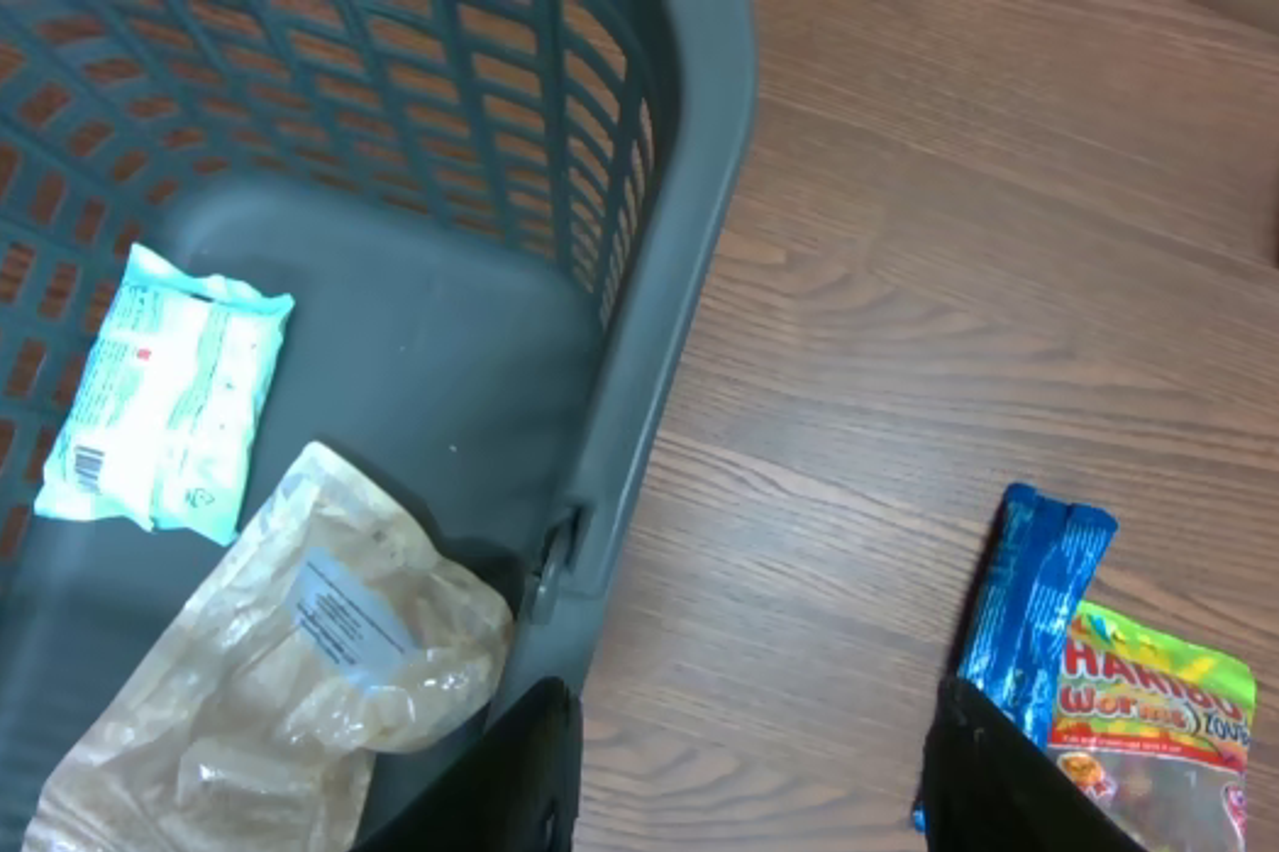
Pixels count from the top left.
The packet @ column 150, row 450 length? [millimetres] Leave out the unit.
119

